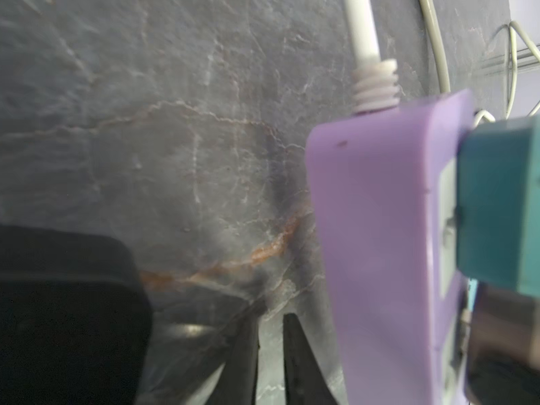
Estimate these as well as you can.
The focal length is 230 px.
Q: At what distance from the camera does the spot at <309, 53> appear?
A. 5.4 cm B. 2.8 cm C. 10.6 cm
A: C
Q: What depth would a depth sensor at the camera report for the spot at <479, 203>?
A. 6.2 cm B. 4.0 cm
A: A
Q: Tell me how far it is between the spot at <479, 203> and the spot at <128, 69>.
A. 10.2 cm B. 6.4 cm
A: A
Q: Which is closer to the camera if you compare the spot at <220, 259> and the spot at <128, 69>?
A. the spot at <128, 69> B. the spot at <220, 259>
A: A
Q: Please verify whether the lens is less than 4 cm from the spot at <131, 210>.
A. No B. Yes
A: A
